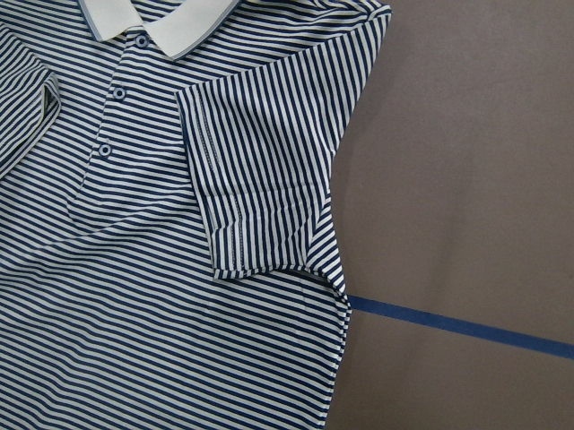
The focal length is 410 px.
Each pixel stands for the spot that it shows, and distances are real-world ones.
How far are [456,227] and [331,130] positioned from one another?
0.120m

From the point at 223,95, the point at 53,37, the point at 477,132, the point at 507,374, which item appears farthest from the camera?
the point at 53,37

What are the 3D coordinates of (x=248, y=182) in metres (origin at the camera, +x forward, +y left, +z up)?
(0.334, 0.032, 0.025)

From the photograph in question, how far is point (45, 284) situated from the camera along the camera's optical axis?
0.348 meters

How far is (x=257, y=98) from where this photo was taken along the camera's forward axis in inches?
13.26

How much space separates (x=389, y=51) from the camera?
0.335m

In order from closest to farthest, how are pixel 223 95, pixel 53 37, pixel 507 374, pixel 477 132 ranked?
pixel 507 374, pixel 477 132, pixel 223 95, pixel 53 37

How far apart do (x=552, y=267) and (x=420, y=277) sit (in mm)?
93

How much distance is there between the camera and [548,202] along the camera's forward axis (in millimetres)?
304

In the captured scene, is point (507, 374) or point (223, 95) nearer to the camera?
point (507, 374)

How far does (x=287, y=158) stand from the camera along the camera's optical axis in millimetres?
326

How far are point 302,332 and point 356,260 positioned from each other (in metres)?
0.069

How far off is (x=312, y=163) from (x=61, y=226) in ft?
0.724

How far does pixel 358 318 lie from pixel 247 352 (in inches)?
3.52

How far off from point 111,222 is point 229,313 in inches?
4.99

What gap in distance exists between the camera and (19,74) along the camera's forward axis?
1.235 feet

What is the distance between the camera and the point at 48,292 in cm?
34.7

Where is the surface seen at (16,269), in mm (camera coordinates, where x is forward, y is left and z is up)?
(352, 231, -47)

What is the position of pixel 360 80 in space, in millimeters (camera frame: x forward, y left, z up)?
(321, -56, 103)

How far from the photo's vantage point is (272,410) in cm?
31.1

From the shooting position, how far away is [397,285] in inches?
12.35

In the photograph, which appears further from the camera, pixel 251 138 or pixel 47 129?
pixel 47 129
